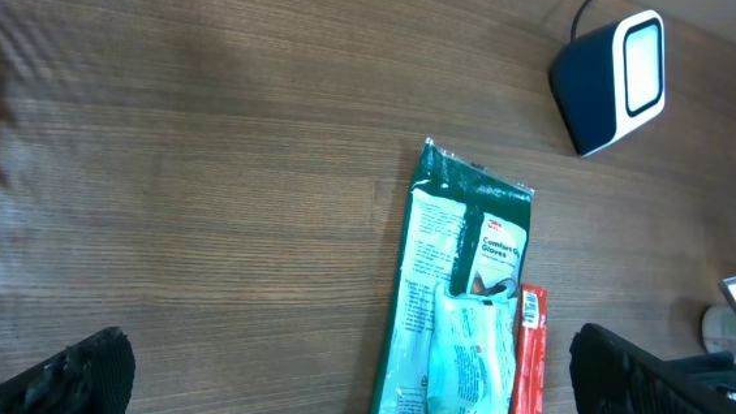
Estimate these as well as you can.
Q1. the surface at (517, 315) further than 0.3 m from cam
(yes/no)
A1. yes

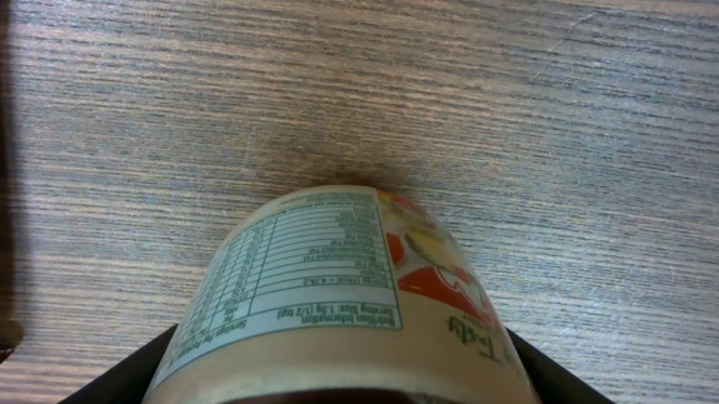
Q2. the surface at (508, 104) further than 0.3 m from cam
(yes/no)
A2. no

